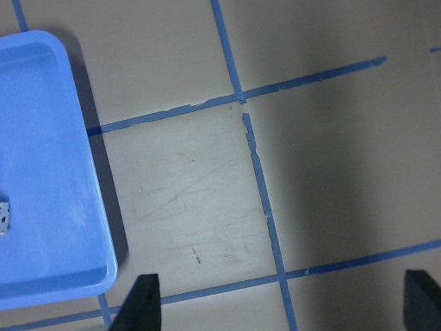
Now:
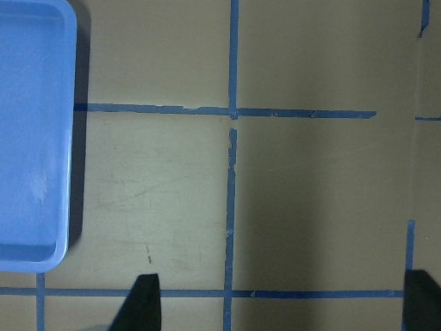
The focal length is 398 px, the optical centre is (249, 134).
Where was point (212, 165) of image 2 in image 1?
[233, 155]
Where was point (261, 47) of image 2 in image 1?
[250, 24]
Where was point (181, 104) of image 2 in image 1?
[187, 103]
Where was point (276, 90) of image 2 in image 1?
[277, 62]
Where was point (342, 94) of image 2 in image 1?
[346, 48]
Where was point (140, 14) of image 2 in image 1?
[125, 25]
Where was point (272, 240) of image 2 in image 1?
[313, 213]
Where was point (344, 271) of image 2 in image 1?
[395, 227]
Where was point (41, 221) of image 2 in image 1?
[89, 247]
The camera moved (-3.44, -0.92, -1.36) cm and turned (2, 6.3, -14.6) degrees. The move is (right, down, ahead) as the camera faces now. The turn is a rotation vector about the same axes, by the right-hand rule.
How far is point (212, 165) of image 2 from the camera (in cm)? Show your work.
In image 1: (233, 155)
Lens distortion: small
Corrected for the turn = (233, 155) rotated by (-2, -6.3, 14.6) degrees = (183, 159)
Parallax in x = 183 - 212 = -29 px
Pixels from centre = 183 - 249 = -66 px
Depth = (focal length * move right - pixels from centre * move ahead) / parallax = (398 * (-3.44) - (-66) * (-1.36)) / (-29) = (-1369.12 - 89.76) / (-29) = -1458.88 / (-29) = 50.3 cm
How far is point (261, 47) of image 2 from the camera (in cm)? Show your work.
In image 1: (250, 24)
Lens distortion: small
Corrected for the turn = (250, 24) rotated by (-2, -6.3, 14.6) degrees = (233, 37)
Parallax in x = 233 - 261 = -28 px
Pixels from centre = 233 - 249 = -16 px
Depth = (focal length * move right - pixels from centre * move ahead) / parallax = (398 * (-3.44) - (-16) * (-1.36)) / (-28) = (-1369.12 - 21.76) / (-28) = -1390.88 / (-28) = 49.7 cm
